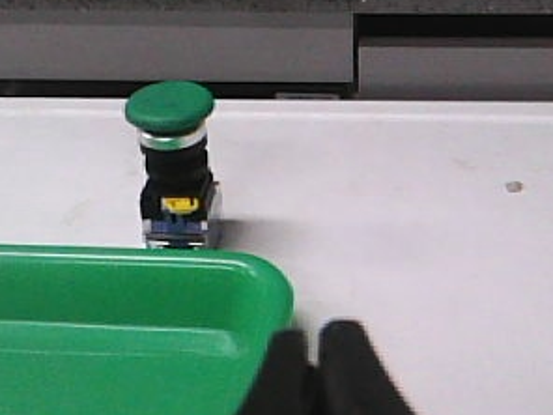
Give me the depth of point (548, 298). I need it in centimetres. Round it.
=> About 39 cm.
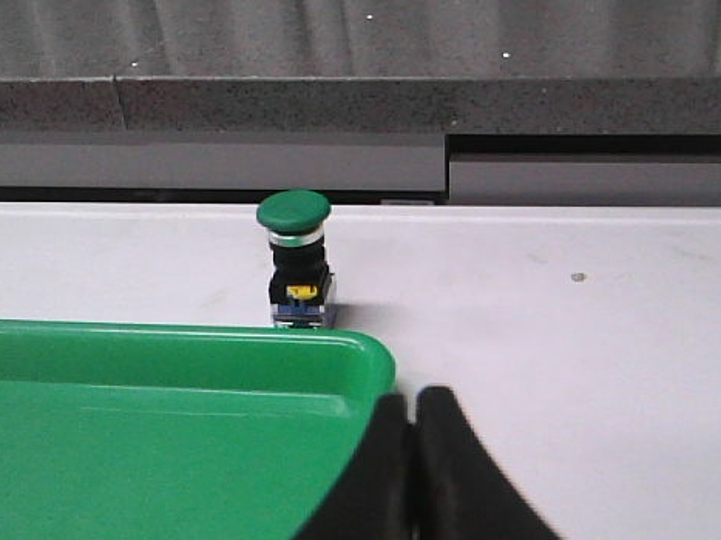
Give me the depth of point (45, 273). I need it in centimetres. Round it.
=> About 51 cm.
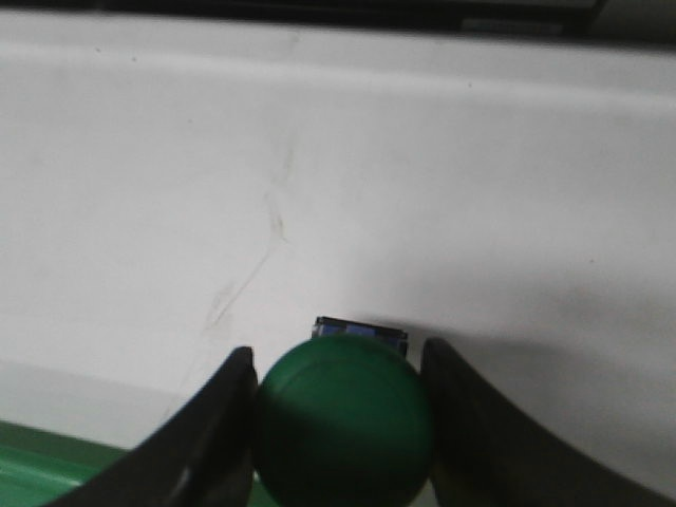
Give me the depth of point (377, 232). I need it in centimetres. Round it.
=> About 21 cm.
